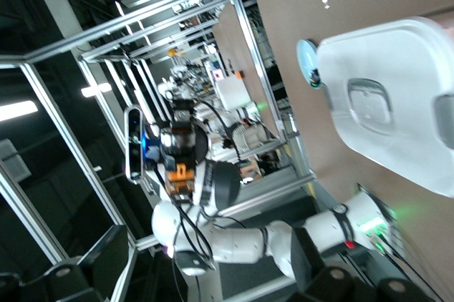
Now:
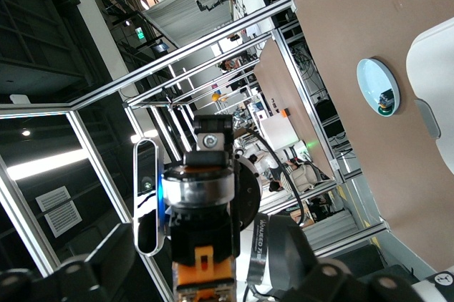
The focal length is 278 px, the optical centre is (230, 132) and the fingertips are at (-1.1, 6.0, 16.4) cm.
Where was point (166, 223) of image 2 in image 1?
[162, 155]
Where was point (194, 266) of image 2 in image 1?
[176, 172]
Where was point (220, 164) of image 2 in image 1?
[188, 128]
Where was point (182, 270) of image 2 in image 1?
[171, 174]
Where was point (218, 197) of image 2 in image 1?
[188, 143]
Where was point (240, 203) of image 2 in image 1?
[197, 148]
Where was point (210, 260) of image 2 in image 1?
[183, 170]
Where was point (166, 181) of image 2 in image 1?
[163, 135]
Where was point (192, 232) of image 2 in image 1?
[176, 158]
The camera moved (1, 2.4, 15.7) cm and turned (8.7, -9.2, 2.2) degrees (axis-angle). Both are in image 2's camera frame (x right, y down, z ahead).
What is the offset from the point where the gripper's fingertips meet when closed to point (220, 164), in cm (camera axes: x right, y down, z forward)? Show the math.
Match in image 1: (188, 128)
Lens distortion: small, but the point shifts too little to triangulate reliably
Depth ≈ 18.5 cm
Right of the camera = (x - centre x) × depth / focal length = (220 - 230) × 18.5 / 278 = -0.7 cm
Down from the camera = (y - centre y) × depth / focal length = (164 - 132) × 18.5 / 278 = 2.1 cm
Offset = (right, down, depth) - fingertips = (-0.7, 2.1, 18.5) - (-1.1, 6.0, 16.4) = (0.4, -3.9, 2.1) cm
Would closing now pinch that exact spot? no
